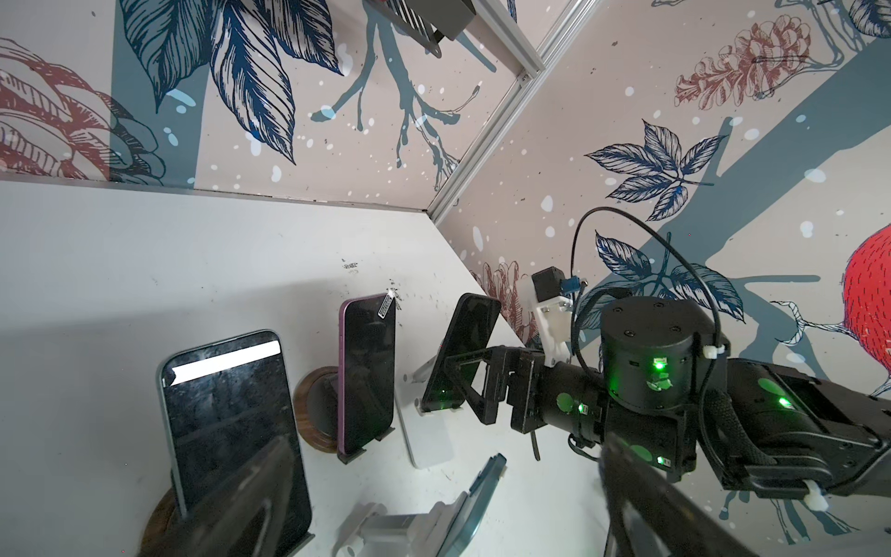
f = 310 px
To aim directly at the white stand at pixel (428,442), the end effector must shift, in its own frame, down.
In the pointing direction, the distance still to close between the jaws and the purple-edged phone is 18.1 centimetres.
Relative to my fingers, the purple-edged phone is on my left.
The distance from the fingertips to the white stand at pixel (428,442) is 35.4 centimetres.
